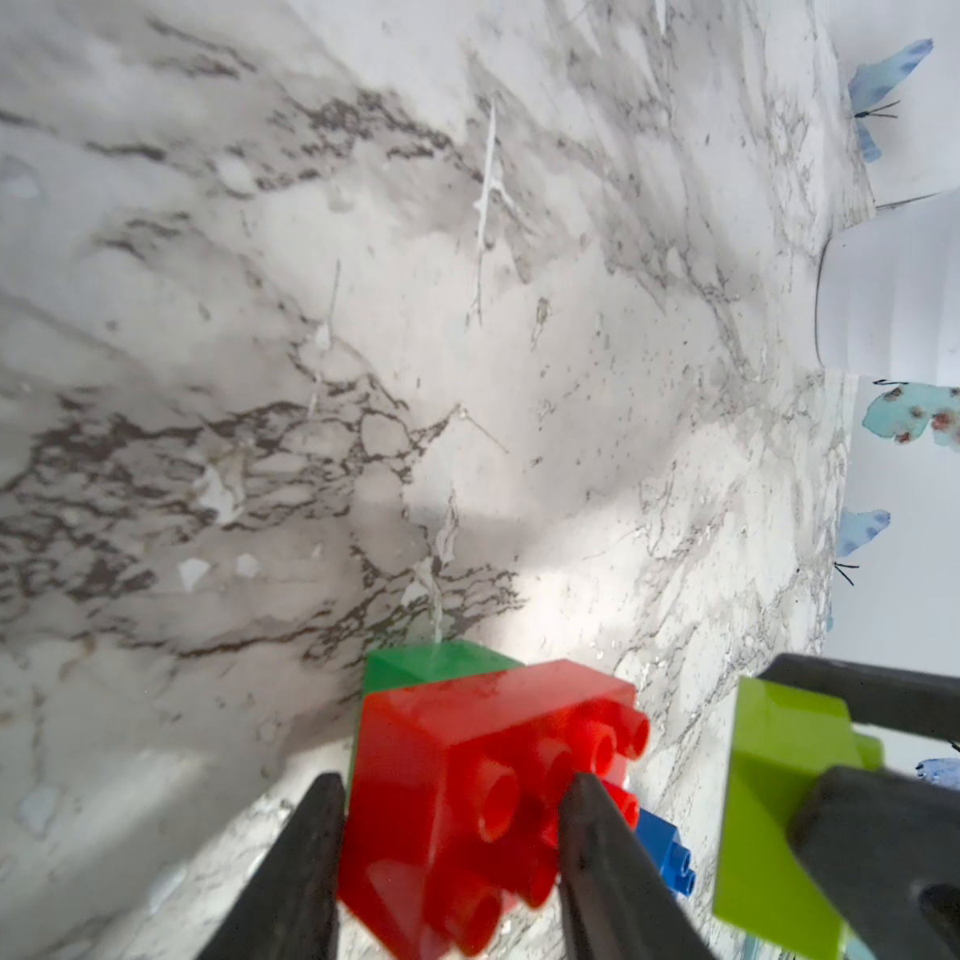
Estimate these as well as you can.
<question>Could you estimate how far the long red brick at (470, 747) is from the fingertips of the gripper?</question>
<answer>around 26 mm</answer>
